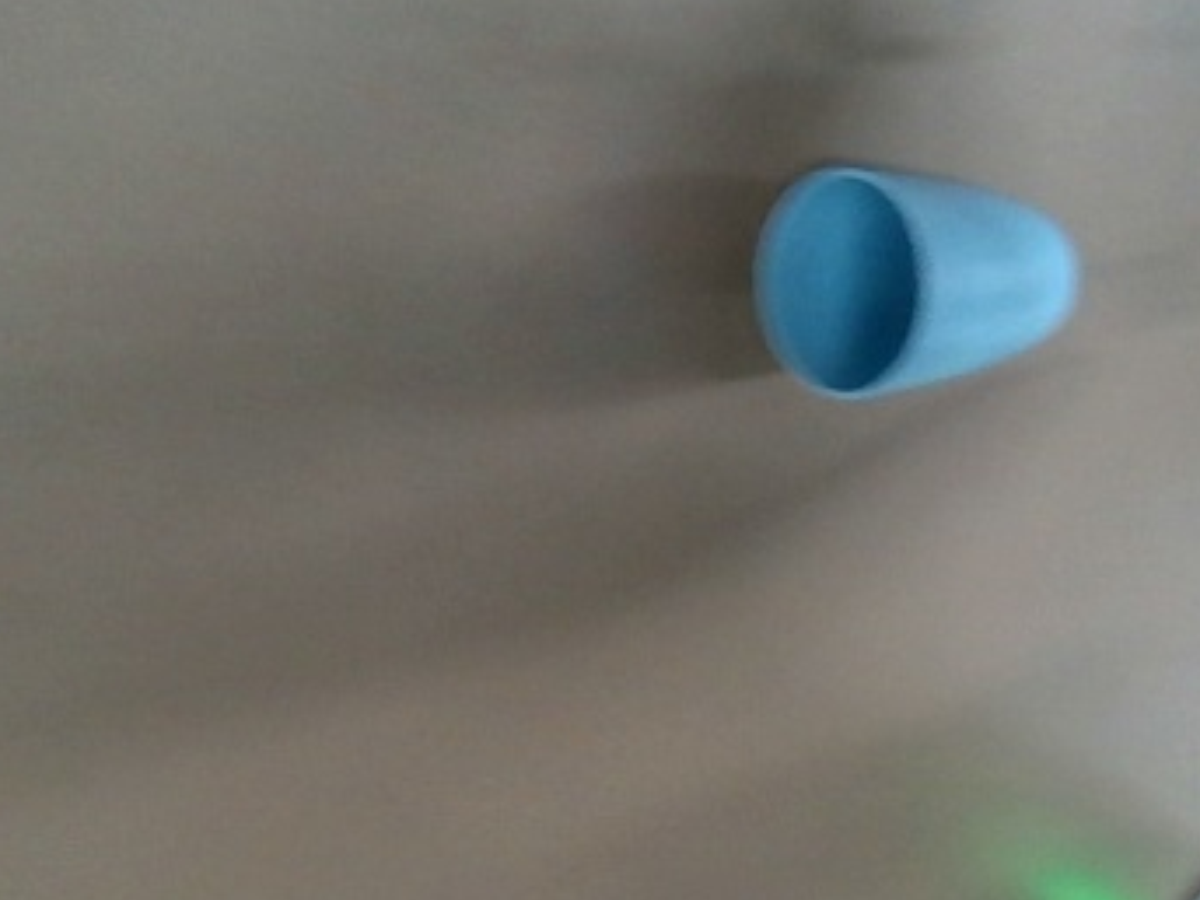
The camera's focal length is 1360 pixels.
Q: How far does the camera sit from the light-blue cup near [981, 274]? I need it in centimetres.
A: It's about 46.2 centimetres away.
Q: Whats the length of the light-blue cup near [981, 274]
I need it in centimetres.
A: around 12.3 centimetres
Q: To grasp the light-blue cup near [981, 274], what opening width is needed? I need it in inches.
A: Looks like 2.8 inches.
